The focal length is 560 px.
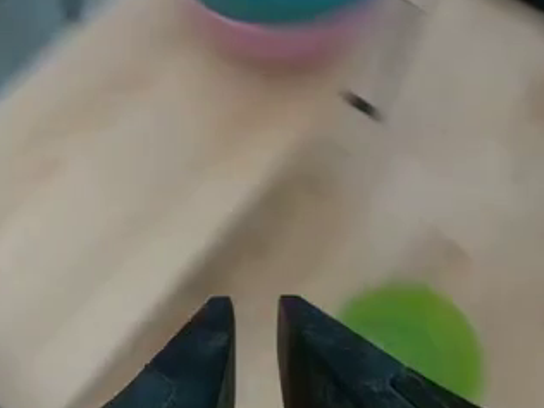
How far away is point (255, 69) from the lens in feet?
1.338

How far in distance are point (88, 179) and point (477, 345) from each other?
1.043ft

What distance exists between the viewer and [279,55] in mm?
346

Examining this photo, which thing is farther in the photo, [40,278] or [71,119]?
[71,119]

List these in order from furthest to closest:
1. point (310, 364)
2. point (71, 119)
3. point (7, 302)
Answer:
point (71, 119) > point (7, 302) > point (310, 364)

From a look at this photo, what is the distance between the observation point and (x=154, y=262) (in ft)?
1.137

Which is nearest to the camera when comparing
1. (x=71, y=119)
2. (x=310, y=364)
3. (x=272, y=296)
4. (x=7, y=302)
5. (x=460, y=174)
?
(x=310, y=364)

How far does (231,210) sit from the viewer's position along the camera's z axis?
14.32 inches

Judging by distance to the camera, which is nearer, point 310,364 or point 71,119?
point 310,364

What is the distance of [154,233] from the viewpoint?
1.162 ft

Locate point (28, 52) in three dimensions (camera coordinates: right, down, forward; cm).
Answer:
(-70.9, -44.1, 156.2)

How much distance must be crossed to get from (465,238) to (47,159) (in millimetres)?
366

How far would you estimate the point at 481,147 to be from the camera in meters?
0.562

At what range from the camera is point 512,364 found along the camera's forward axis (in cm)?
48.0

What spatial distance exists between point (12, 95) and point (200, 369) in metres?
0.380

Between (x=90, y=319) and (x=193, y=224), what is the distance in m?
0.088

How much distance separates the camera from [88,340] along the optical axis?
32.4cm

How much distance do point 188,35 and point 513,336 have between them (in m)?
0.363

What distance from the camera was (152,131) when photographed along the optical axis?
384mm

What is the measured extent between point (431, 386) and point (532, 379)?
0.465 meters

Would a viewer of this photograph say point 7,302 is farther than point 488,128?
No

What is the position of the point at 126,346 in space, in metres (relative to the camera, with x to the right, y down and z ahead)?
(-0.089, 0.087, 0.328)

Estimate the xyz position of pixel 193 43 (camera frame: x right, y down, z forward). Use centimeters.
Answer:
(-6.0, -11.9, 41.5)
